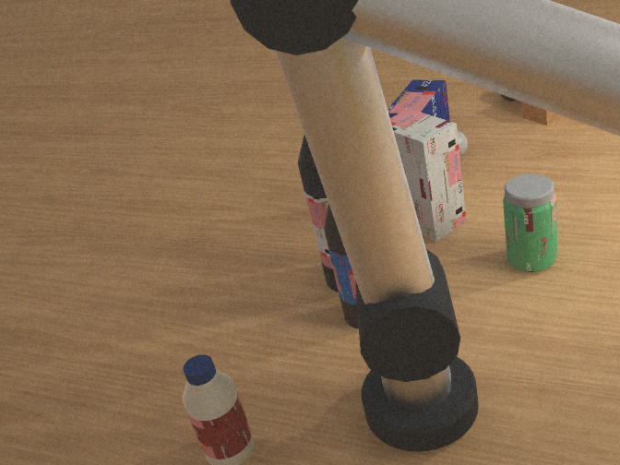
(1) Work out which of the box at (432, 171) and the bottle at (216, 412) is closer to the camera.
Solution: the bottle
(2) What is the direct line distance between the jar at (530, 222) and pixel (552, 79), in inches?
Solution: approximately 16.9 inches
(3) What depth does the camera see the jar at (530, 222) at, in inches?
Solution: approximately 35.6 inches
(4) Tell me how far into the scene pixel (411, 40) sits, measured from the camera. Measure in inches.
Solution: approximately 20.3 inches
